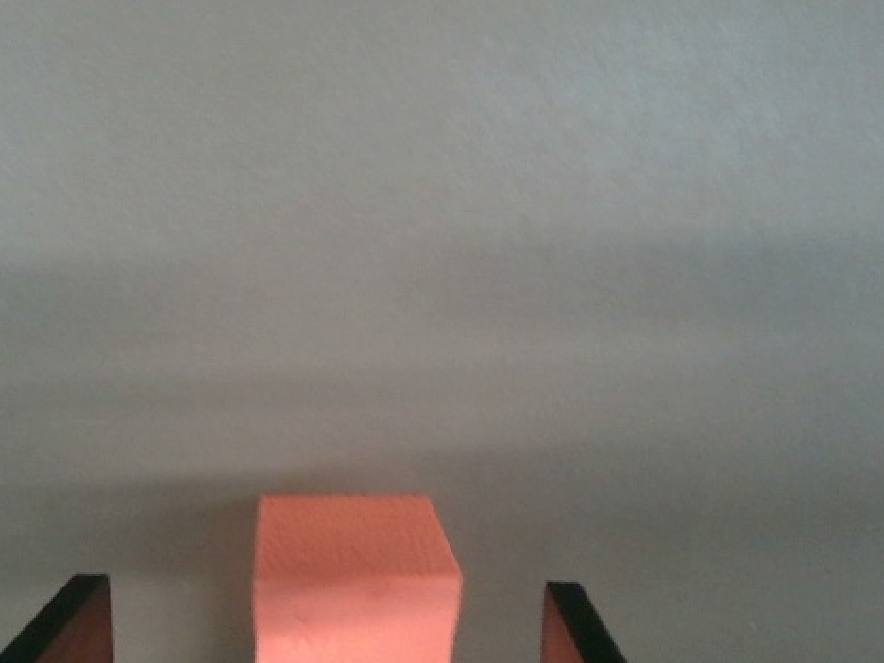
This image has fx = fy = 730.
the orange block forward separation from the gripper tips along the tool axis	1.5 inches
